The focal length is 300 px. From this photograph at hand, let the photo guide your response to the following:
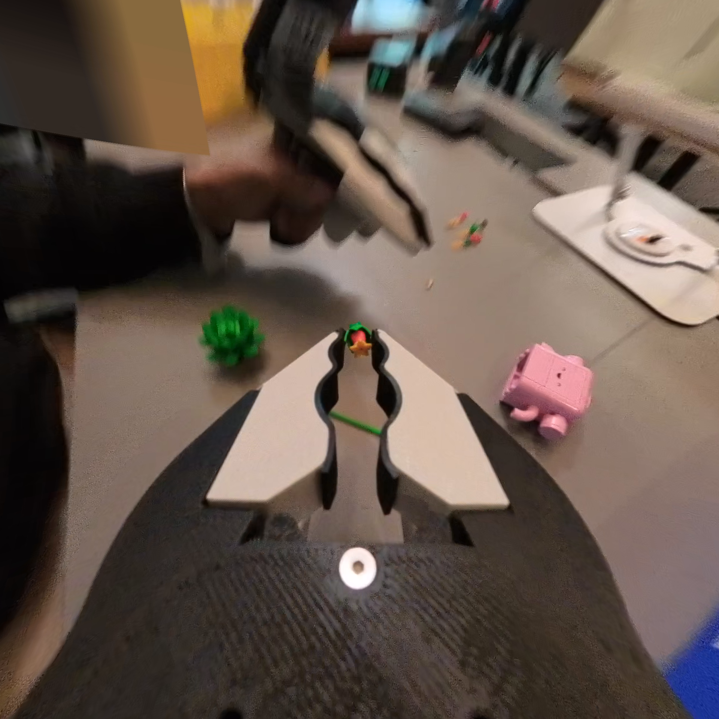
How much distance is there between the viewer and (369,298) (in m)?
0.30

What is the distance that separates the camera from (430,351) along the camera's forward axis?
0.27 metres

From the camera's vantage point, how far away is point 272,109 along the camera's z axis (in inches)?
7.25

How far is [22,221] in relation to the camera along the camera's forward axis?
250mm

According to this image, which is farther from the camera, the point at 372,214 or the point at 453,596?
the point at 372,214

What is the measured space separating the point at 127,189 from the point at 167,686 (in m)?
0.34

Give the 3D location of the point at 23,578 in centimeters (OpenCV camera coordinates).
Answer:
(-20.6, 13.4, 18.5)

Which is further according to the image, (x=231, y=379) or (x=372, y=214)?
(x=231, y=379)

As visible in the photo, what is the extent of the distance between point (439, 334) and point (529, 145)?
0.47 metres

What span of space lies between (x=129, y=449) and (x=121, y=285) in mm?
176

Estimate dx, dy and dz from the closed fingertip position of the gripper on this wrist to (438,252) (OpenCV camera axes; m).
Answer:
(0.090, -0.108, 0.192)

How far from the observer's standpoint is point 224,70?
46.0 centimetres

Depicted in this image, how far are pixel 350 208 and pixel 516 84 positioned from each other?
2.70m

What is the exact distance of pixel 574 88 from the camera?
0.30 meters

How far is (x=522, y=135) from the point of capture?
1.755 feet

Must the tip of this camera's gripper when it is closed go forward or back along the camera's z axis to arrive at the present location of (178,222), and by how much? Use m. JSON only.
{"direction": "forward", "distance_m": 0.124}

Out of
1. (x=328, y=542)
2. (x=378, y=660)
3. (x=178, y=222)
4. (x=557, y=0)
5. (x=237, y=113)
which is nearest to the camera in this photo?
(x=378, y=660)

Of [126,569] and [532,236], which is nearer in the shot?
[126,569]

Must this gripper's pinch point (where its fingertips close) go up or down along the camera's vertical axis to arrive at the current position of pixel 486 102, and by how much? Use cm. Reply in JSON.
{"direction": "up", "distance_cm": 51.1}

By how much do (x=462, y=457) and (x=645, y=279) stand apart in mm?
404

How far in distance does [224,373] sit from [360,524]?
153mm

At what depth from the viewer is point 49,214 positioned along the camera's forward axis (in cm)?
25.4

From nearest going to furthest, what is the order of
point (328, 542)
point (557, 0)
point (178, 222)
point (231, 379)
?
1. point (328, 542)
2. point (231, 379)
3. point (178, 222)
4. point (557, 0)

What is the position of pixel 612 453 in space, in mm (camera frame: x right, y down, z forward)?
(192, 71, 229)

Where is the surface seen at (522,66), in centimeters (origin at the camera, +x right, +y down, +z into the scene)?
(103.9, -187.3, 192.6)

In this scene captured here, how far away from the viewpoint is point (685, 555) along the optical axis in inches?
7.70

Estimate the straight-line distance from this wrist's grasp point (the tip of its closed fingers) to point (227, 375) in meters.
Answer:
0.14
